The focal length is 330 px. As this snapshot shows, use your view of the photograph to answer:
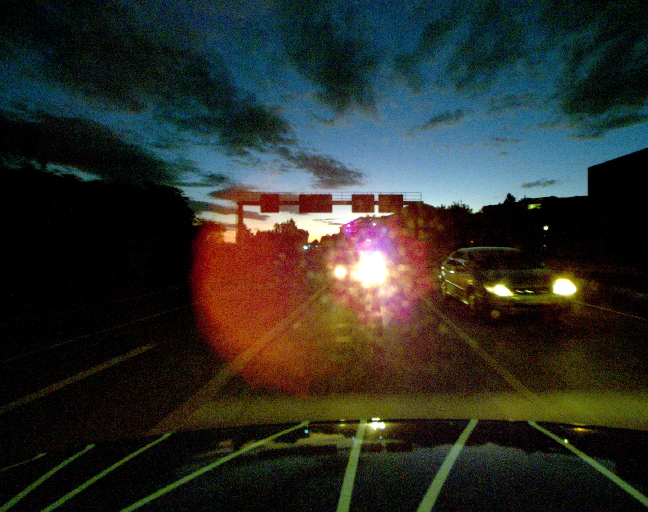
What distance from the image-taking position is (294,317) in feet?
27.5

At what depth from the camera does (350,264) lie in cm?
1256

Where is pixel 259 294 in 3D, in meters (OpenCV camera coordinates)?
(-2.50, 1.52, 13.35)

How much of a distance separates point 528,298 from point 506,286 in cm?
45

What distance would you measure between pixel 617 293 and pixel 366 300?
6.74 metres

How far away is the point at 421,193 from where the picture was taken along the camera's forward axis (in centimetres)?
3778

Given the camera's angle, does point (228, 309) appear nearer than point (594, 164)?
Yes

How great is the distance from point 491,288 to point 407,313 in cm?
244

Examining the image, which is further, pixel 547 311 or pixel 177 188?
pixel 177 188

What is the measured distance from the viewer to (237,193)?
39.7 m

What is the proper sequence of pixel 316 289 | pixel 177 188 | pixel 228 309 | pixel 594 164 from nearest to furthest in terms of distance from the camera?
pixel 228 309 < pixel 316 289 < pixel 177 188 < pixel 594 164

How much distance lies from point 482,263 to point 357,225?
15.7 metres

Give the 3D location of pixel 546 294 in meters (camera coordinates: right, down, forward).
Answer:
(4.00, 0.69, 5.44)

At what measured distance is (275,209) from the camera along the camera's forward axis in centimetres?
4045

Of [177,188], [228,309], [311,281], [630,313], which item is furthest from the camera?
[177,188]

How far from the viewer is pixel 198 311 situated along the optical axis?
10.2m

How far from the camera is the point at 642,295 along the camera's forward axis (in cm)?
666

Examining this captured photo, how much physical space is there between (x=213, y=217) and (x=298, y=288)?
85.0 feet

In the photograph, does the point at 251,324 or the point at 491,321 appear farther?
the point at 251,324

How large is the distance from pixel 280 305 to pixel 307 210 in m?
30.5

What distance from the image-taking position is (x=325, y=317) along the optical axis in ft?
26.7

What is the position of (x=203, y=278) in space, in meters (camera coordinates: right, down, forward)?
(-8.31, 1.56, 24.06)

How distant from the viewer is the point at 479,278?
6531 mm
